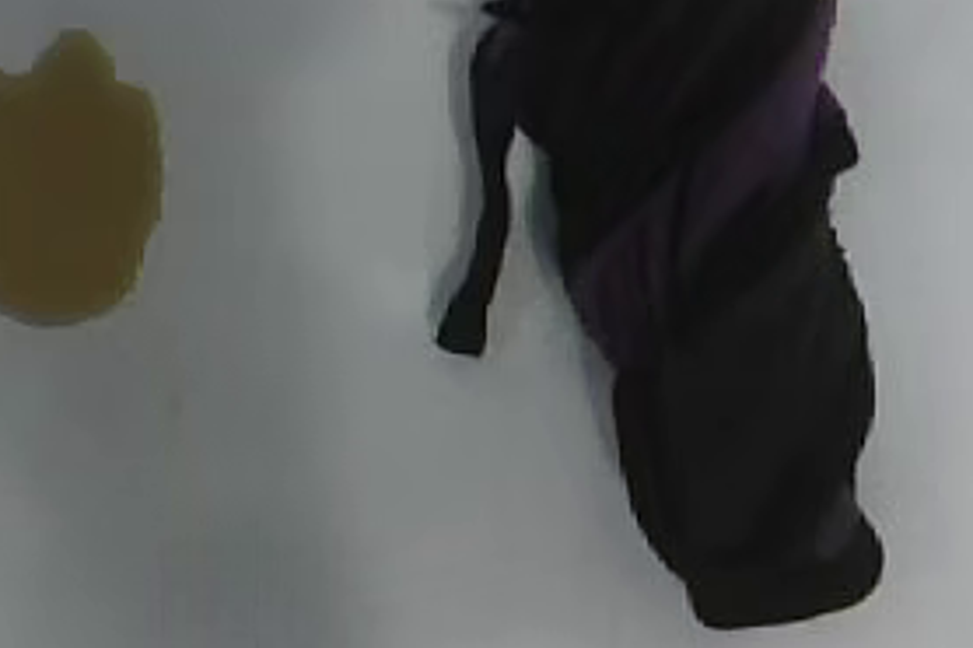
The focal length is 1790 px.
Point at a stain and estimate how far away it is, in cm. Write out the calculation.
Location: (54, 180)
Edge pixels: (54, 36), (54, 324)
Span in the image = 324 - 36 = 288 px
True span ≈ 4.7 cm
Distance from the camera = focal length * true span / span in the image = 1790 * 4.7 / 288 = 29.2 cm
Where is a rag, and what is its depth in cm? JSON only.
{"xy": [708, 229], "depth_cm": 24.9}
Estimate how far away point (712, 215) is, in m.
0.249
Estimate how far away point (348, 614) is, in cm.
28.6
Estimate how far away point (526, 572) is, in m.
0.279
